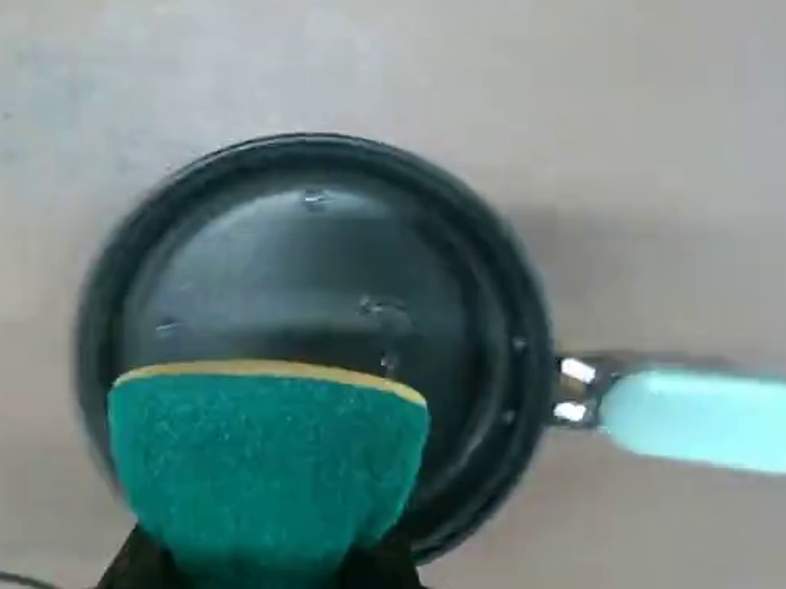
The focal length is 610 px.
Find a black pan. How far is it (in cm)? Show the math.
Location: (322, 263)
Opposite edges: (94, 266), (550, 394)
Apparent size = √((550 - 94)² + (394 - 266)²) = 474 px
Real size ≈ 15.9 cm
Depth = focal length × real size / apparent size = 610 × 15.9 / 474 = 20.5 cm
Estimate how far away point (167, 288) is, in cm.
22.6
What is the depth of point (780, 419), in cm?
18.7
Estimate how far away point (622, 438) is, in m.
0.20
